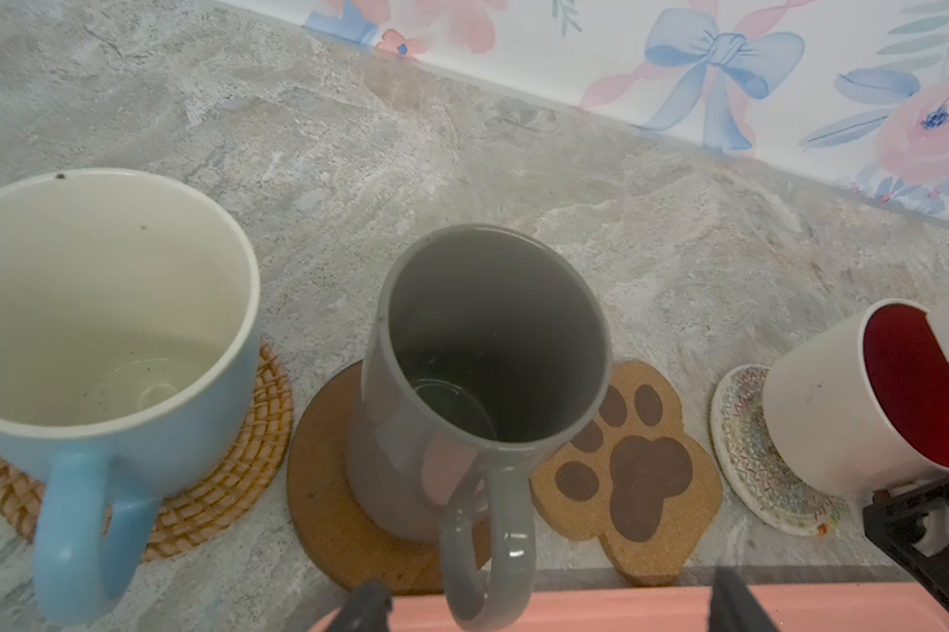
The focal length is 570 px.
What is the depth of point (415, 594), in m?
0.243
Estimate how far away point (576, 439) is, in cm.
31.4
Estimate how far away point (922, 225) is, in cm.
61.7
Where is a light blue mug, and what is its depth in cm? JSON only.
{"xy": [74, 312], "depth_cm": 20.4}
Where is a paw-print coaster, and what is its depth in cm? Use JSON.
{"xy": [629, 488], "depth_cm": 31.0}
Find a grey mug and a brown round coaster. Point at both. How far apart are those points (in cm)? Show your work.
Grey mug: pixel (487, 350), depth ~ 26.1 cm
Brown round coaster: pixel (352, 548), depth ~ 24.1 cm
Offset in the image plane ~ 9.4 cm
Depth offset = 26.1 - 24.1 = 2.0 cm
Total distance = sqrt(offset in the image plane**2 + depth offset**2) = sqrt(9.4**2 + 2.0**2) = 9.6 cm
